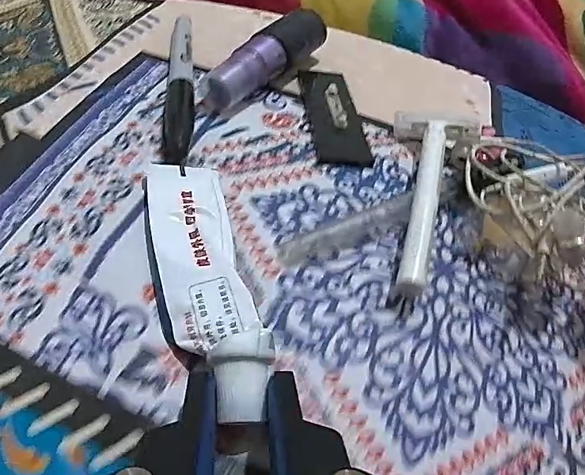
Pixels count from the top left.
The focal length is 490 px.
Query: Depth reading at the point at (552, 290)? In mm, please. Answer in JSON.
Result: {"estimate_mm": 173}
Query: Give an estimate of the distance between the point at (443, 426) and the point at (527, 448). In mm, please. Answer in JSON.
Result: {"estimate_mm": 31}
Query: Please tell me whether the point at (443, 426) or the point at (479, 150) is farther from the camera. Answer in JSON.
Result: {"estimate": "point at (479, 150)"}
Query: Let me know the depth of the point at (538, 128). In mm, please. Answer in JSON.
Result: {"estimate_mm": 261}
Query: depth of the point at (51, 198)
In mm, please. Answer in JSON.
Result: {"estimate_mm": 157}
